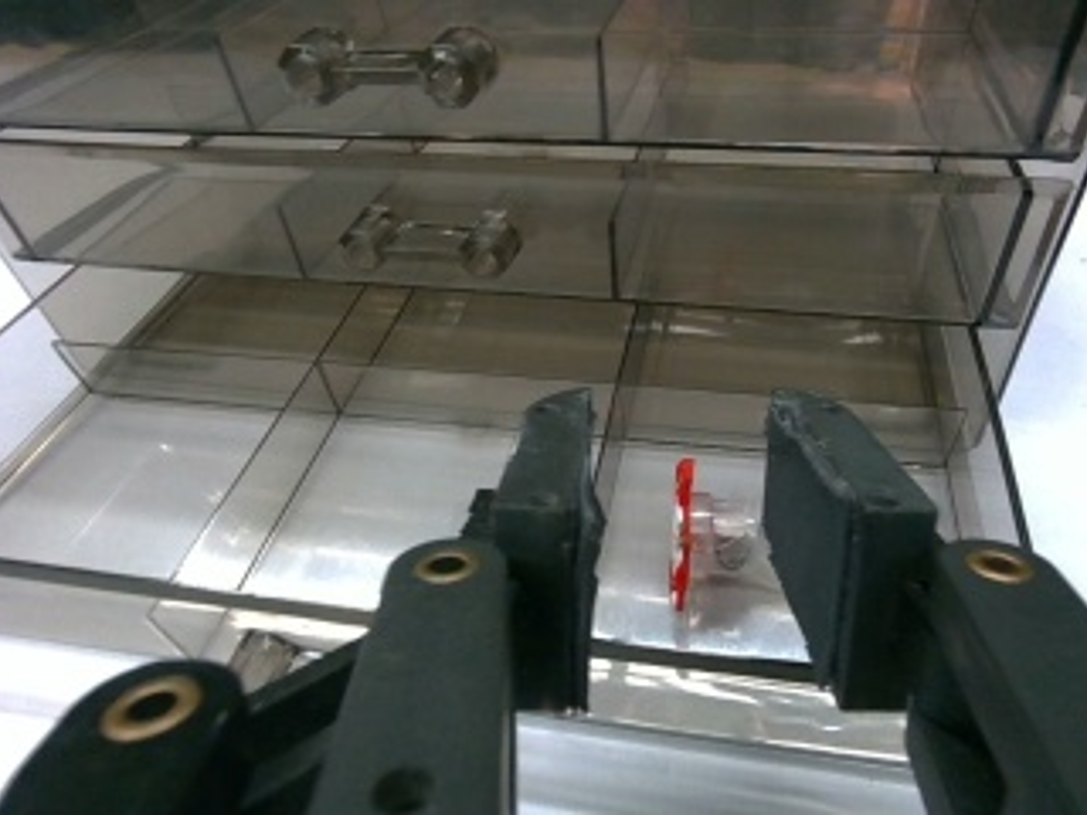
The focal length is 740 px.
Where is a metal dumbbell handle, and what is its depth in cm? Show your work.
Location: (324, 62)
Edges: (283, 67), (497, 67)
Apparent size = 497 − 283 = 214 px
Actual size ≈ 3.7 cm
Distance = focal length × actual size ÷ apparent size = 740 × 3.7 ÷ 214 = 12.8 cm
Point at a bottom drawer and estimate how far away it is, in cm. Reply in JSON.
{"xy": [195, 466], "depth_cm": 17.7}
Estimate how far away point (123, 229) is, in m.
0.17
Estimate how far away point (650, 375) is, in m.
0.19
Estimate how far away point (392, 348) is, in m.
0.20
